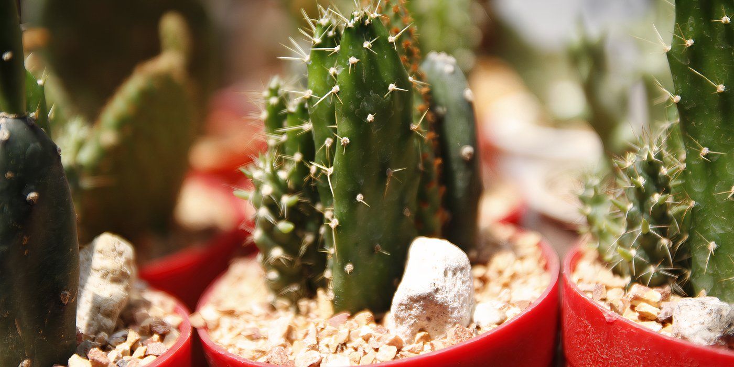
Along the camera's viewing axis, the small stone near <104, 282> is 23.5 centimeters out.
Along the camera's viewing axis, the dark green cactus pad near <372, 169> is 22.2 centimeters out.
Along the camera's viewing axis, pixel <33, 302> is 20.9 centimeters out.
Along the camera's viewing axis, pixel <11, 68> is 19.7 centimeters out.
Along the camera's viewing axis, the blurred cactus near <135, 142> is 31.1 centimeters out.
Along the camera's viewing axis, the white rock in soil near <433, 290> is 22.0 centimeters out.
